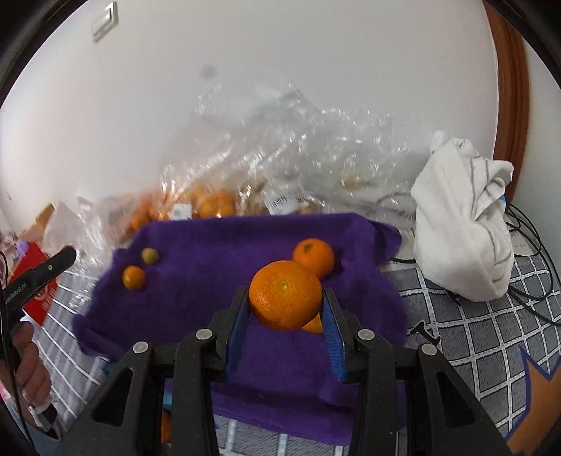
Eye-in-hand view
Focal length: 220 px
Could you figure out which of the spot at (387, 246) and the spot at (164, 375) is farther away?
Answer: The more distant is the spot at (387, 246).
Camera distance of the spot at (276, 82)?
Answer: It's 279 mm away.
Pick the nearer of the spot at (153, 251) and the spot at (141, 114).
Answer: The spot at (153, 251) is closest.
Which sits further from the lens, the spot at (283, 251) or the spot at (156, 219)?
Answer: I'd go with the spot at (156, 219).
In the actual world, the spot at (276, 82) is how far from the spot at (156, 219)?
Answer: About 327 mm.
